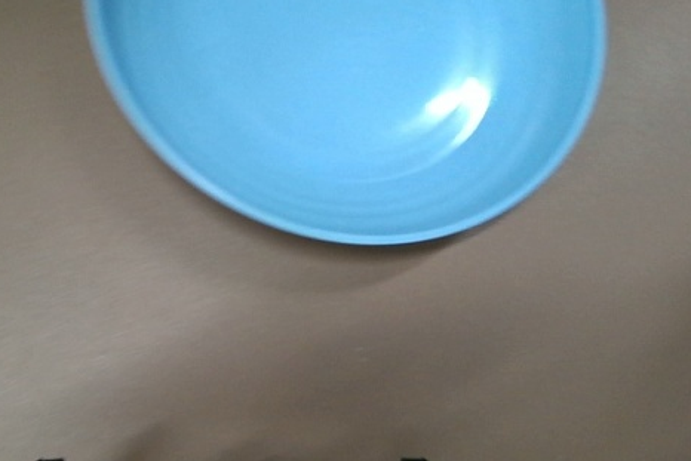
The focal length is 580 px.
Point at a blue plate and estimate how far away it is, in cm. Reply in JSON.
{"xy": [347, 58], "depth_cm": 23.6}
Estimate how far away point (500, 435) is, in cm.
21.8
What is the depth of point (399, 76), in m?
0.237
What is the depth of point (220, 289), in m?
0.216
